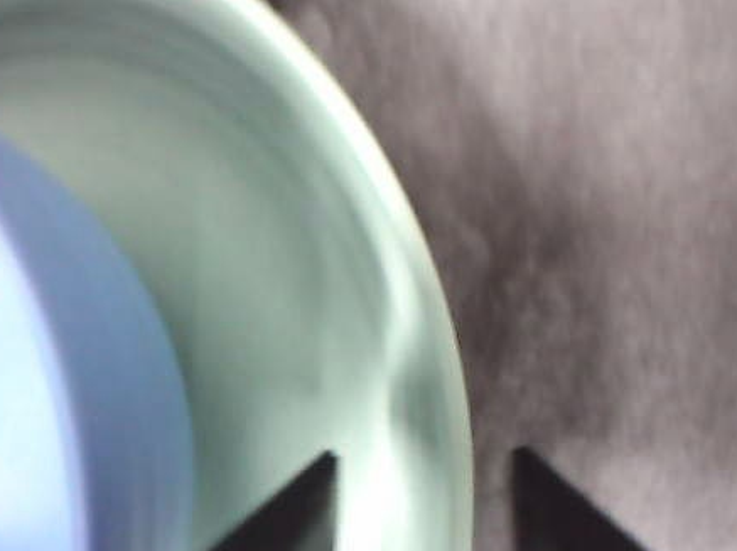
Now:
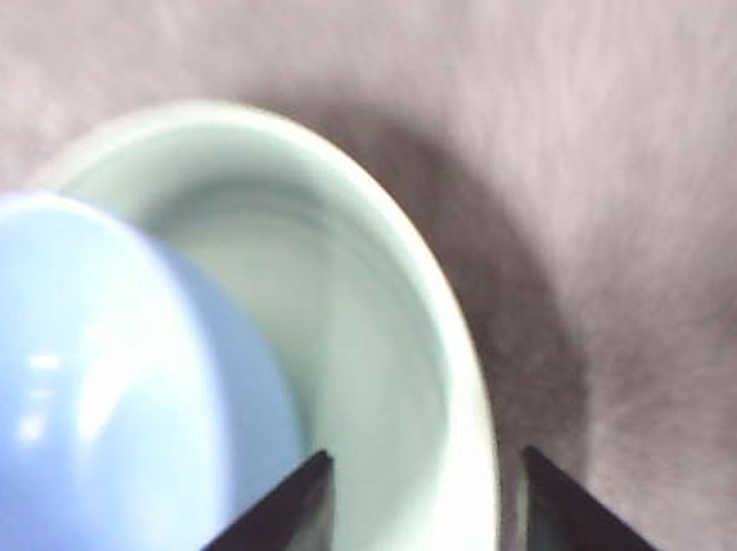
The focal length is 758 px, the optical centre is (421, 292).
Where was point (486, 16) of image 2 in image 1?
out of view
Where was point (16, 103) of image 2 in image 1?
out of view
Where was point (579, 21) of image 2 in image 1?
out of view
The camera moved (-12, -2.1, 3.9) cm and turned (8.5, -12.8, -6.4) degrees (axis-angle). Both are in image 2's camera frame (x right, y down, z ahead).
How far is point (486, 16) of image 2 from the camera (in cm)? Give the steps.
In image 1: out of view, so can't triangulate
Depth by eye ≈ 19.7 cm
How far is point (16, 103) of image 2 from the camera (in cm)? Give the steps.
In image 1: out of view, so can't triangulate
Depth by eye ≈ 29.7 cm
